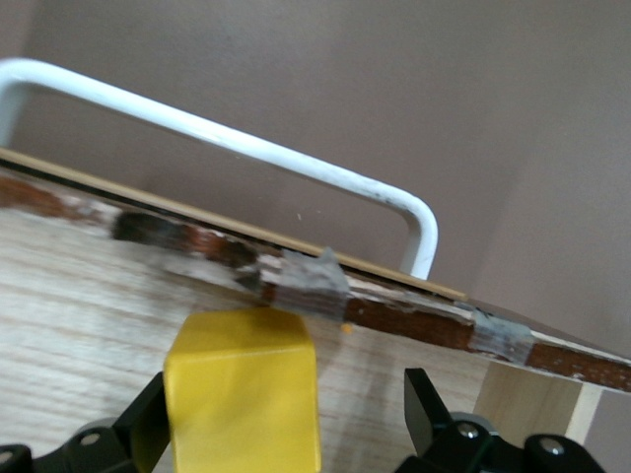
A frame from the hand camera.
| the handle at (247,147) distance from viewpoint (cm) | 20.6 |
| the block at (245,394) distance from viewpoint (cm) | 12.0 |
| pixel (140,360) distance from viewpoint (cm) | 16.3 |
